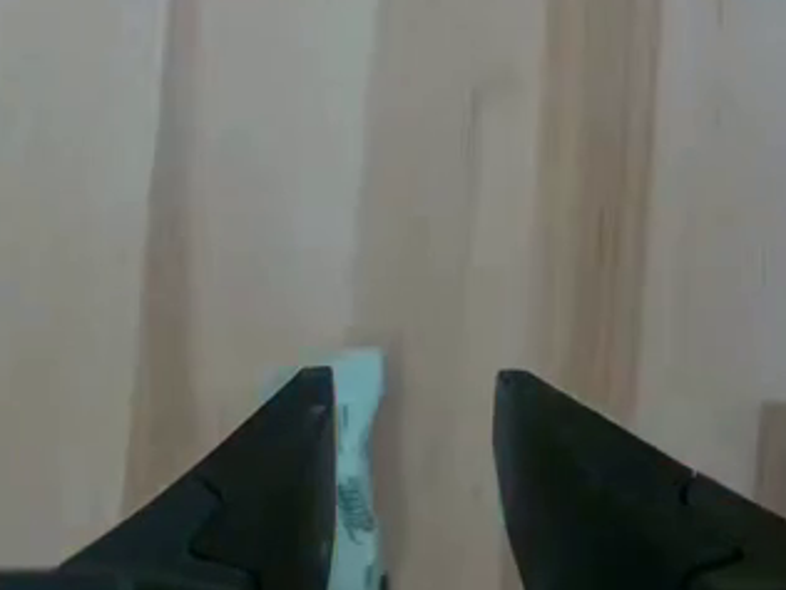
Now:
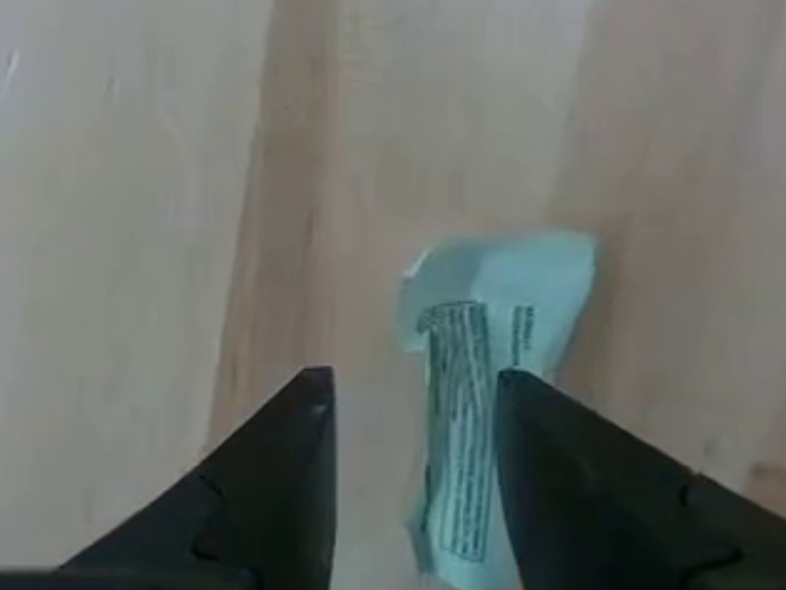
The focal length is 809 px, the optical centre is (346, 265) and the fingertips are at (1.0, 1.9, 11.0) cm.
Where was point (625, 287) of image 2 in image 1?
[404, 387]
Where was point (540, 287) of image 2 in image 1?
[350, 390]
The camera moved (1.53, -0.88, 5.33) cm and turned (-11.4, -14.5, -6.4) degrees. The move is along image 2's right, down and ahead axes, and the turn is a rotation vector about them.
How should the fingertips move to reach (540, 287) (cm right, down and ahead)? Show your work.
Match in image 1: (350, 390)
Lens distortion: small
With the camera's turn undone = (350, 390) rotated by (11.4, 14.5, 6.4) degrees = (553, 240)
Disparity in y = 240 − 287 = -47 px
Pixels from centre = 240 − 265 = -25 px
Depth = (focal length × move down − pixels from centre × move ahead) / disparity = (809 × (-0.88) − (-25) × 5.33) / (-47) = (-711.92 − (-133.25)) / (-47) = -578.67 / (-47) = 12.3 cm
Right of the camera = (x − centre x) × depth / focal length = (540 − 346) × 12.3 / 809 = 2.9 cm
Down from the camera = (y − centre y) × depth / focal length = (287 − 265) × 12.3 / 809 = 0.3 cm
Offset = (right, down, depth) − fingertips = (2.9, 0.3, 12.3) − (1.0, 1.9, 11.0) = (1.9, -1.6, 1.3) cm
Between the fingers? no
